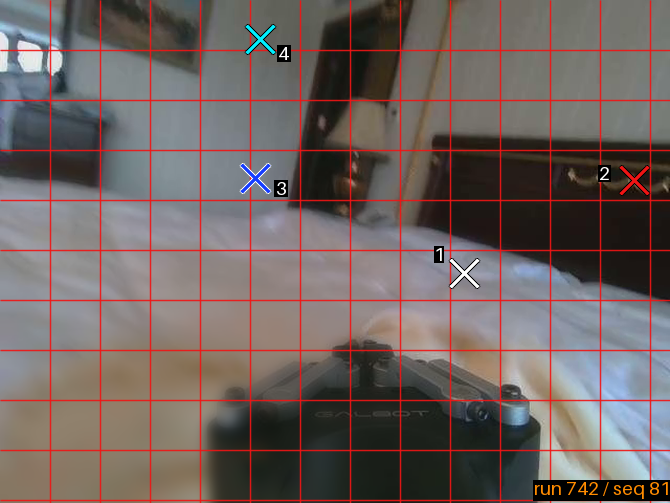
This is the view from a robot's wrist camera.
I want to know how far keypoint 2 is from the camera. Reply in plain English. The distance between the lens and keypoint 2 is 1.46 meters.
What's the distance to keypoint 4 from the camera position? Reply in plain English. The depth of keypoint 4 is 3.35 meters.
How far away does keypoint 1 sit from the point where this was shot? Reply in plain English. Along the camera's viewing axis, keypoint 1 is 1.04 meters out.
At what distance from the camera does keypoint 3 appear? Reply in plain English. The camera is separated from keypoint 3 by 3.64 meters.
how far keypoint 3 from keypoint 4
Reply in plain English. The Euclidean distance from keypoint 3 to keypoint 4 measures 1.13 meters.
